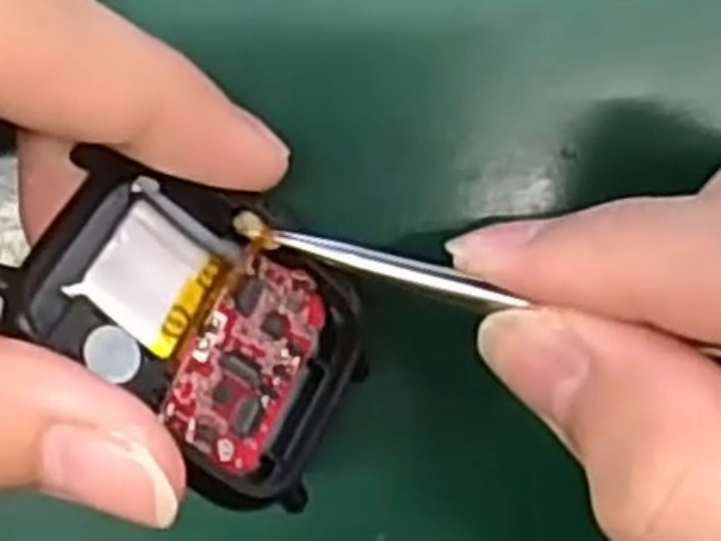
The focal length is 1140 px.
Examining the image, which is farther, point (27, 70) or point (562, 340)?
point (562, 340)

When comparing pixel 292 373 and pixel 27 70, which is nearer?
pixel 27 70

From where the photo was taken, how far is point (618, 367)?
5.24 inches

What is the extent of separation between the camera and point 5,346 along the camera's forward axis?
0.123 m

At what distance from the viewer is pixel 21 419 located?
4.80 inches

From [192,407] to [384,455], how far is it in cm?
4.0

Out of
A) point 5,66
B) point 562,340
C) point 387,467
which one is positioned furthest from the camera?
point 387,467

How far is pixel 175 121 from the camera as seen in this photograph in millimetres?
135

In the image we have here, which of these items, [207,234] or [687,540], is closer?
[687,540]

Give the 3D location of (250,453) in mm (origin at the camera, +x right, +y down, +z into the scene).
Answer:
(-14, 23, 143)

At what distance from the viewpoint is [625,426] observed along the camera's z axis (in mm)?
130

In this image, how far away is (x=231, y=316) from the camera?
14.8 cm

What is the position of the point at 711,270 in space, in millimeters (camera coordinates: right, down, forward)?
(37, 0, 125)

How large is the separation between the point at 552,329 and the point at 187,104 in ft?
0.171

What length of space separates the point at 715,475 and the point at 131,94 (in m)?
0.077

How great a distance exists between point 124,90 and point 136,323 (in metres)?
0.030

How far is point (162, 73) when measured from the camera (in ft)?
0.435

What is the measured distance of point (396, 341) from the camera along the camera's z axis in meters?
0.171

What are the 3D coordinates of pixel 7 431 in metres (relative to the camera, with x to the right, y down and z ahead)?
(-0.039, 0.018, 0.122)

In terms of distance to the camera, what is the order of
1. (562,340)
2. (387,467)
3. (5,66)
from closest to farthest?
1. (5,66)
2. (562,340)
3. (387,467)

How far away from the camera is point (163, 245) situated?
0.147 metres
